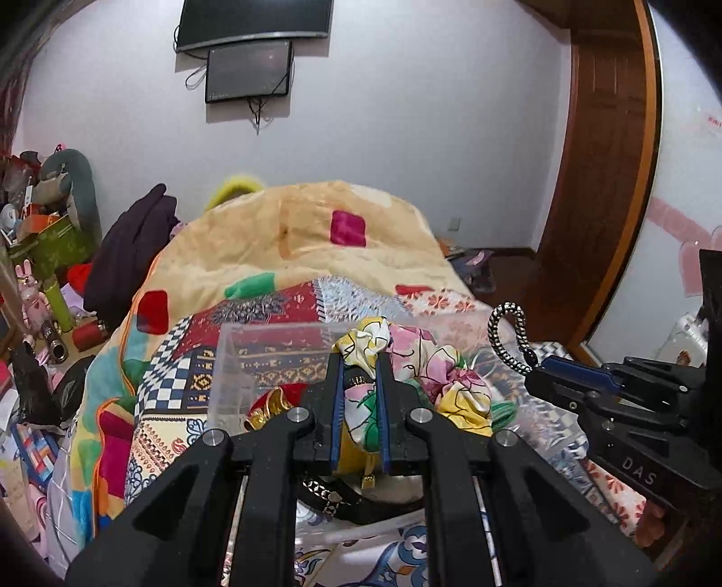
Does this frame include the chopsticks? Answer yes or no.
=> no
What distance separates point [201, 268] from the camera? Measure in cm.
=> 52.2 cm
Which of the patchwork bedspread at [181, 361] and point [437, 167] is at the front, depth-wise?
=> the patchwork bedspread at [181, 361]
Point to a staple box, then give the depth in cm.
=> No staple box in view, so I can't say.
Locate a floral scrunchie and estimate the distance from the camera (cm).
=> [433, 370], 12.8 cm
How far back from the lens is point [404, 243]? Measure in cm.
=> 67.2 cm
